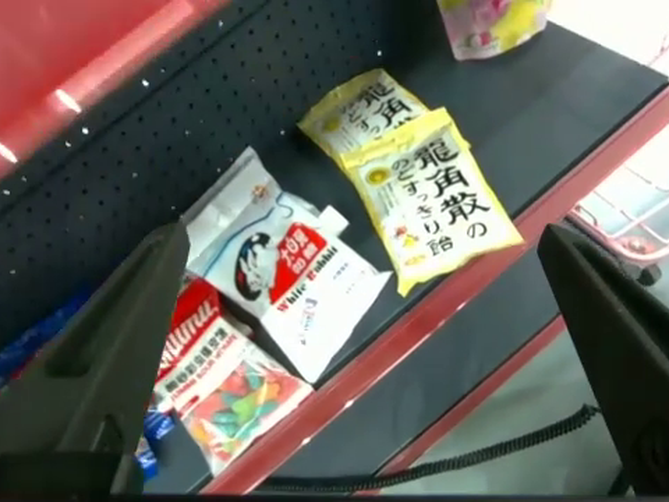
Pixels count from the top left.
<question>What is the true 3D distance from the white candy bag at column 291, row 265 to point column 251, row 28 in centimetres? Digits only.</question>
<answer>25.6</answer>
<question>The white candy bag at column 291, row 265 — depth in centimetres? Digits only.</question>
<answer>48.2</answer>
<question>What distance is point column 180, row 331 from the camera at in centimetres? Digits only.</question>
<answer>47.2</answer>
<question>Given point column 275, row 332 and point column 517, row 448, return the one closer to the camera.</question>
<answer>point column 275, row 332</answer>
